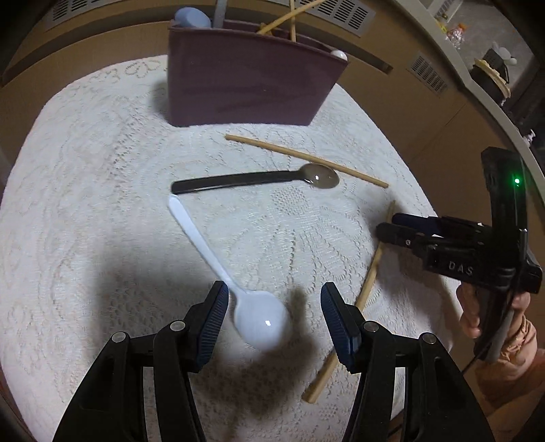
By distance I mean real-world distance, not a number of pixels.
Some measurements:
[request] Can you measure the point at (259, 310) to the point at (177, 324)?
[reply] Taking depth into account, the point at (259, 310) and the point at (177, 324) are 6.0 centimetres apart.
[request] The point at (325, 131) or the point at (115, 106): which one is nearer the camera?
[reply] Of the point at (115, 106) and the point at (325, 131), the one nearer the lens is the point at (115, 106).
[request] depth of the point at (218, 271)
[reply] In this image, the depth of the point at (218, 271) is roughly 13.4 centimetres.
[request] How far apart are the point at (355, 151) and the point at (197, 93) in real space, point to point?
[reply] The vector from the point at (355, 151) to the point at (197, 93) has a length of 21.1 centimetres.
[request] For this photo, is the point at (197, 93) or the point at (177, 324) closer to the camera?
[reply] In the depth comparison of the point at (197, 93) and the point at (177, 324), the closer one is the point at (177, 324).
